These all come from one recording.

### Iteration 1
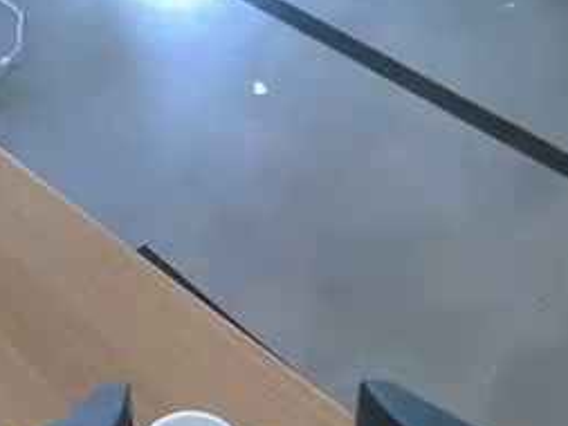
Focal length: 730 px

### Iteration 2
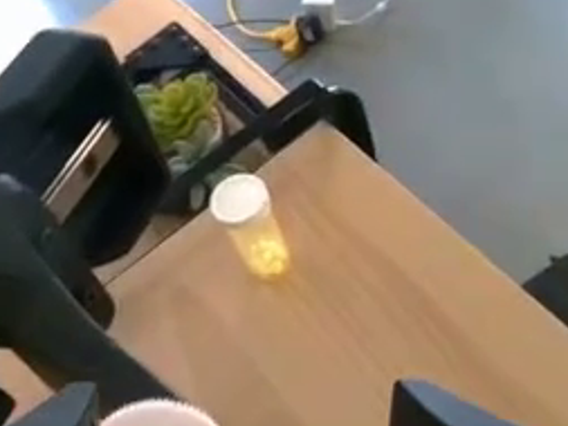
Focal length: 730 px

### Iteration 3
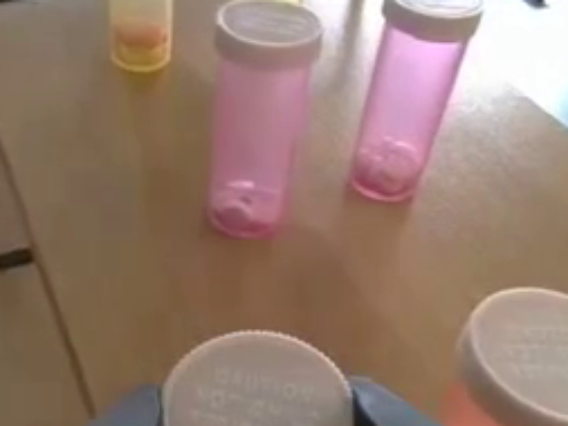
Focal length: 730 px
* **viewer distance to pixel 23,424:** 31 centimeters.
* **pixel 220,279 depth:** 20 centimeters.
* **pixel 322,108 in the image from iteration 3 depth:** 27 centimeters.
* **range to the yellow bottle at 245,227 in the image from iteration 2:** 33 centimeters.
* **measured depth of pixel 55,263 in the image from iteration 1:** 25 centimeters.
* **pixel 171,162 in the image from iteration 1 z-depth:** 163 centimeters.
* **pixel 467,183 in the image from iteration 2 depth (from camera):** 155 centimeters.
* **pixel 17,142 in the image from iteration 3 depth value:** 23 centimeters.
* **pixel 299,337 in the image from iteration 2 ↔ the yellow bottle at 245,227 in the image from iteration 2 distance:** 6 centimeters.
